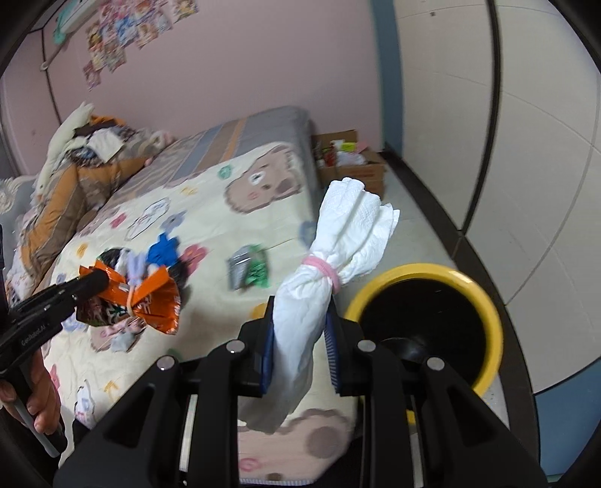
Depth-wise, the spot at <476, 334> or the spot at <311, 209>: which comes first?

spot at <476, 334>

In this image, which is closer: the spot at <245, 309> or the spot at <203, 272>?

spot at <245, 309>

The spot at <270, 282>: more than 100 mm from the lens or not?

Yep.

